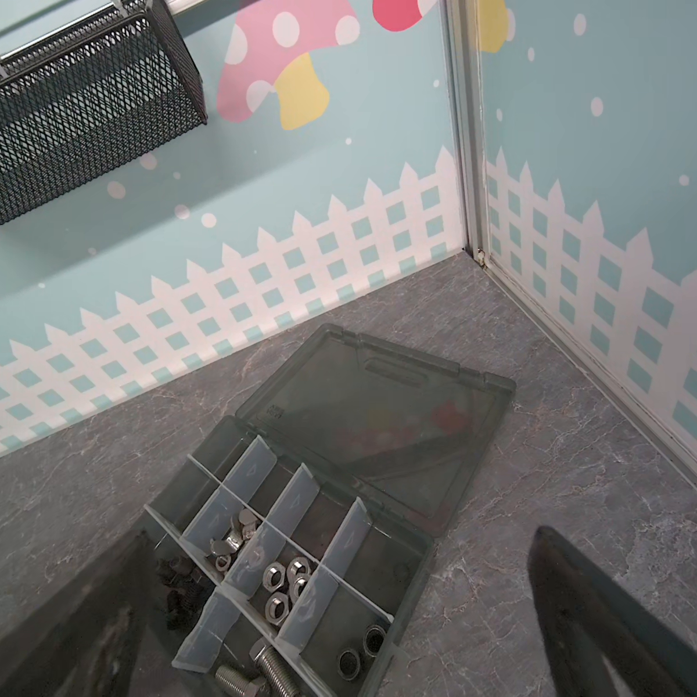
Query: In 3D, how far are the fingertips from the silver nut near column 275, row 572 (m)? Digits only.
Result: 0.359
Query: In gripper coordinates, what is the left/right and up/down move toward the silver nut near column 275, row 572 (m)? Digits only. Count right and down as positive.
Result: [-0.065, +0.296]
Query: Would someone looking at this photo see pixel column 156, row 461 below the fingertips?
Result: no
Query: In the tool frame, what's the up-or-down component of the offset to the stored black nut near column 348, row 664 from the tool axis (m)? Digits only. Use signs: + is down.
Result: +0.297
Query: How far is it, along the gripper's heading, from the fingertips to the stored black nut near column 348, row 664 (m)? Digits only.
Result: 0.116
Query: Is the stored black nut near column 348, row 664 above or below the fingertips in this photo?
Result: below
